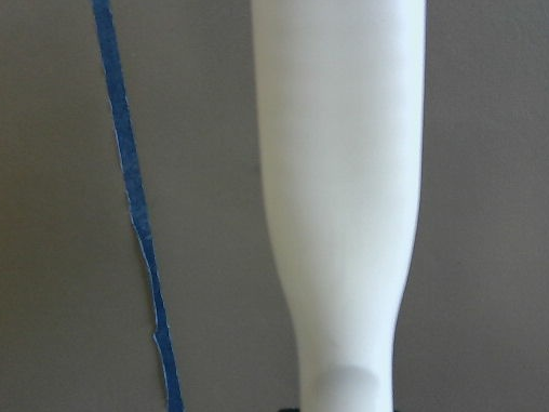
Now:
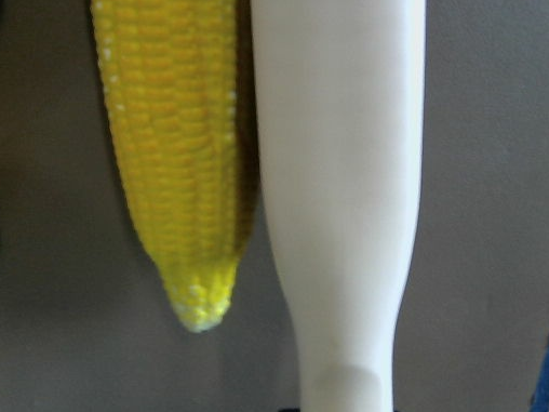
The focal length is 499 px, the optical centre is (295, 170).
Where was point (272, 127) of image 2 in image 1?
moved
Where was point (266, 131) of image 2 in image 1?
moved
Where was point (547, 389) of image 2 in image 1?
out of view
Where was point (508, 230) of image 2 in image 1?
[102, 338]
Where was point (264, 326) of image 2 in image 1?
out of view
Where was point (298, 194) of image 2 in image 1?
moved
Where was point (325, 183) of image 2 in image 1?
moved
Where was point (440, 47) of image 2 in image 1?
[9, 222]
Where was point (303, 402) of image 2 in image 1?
moved
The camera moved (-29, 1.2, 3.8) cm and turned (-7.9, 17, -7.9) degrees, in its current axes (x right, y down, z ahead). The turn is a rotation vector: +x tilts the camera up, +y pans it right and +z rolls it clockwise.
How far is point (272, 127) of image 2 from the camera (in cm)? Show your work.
Match in image 1: it moved, so can't triangulate
Estimated depth ≈ 11.1 cm
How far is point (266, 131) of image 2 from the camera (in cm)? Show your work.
Match in image 1: it moved, so can't triangulate
Estimated depth ≈ 11.3 cm
